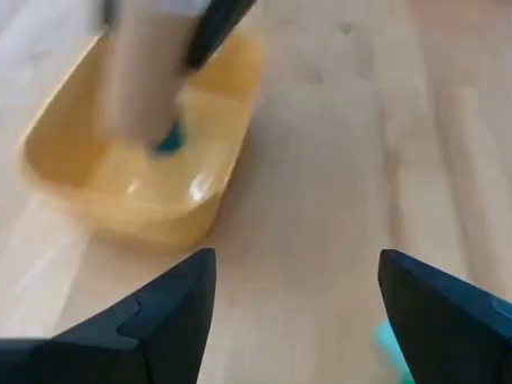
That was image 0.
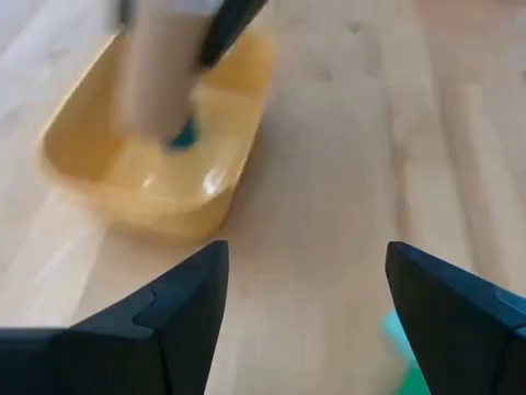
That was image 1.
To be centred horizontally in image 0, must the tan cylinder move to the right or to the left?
right
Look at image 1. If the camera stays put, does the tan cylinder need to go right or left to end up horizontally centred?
right
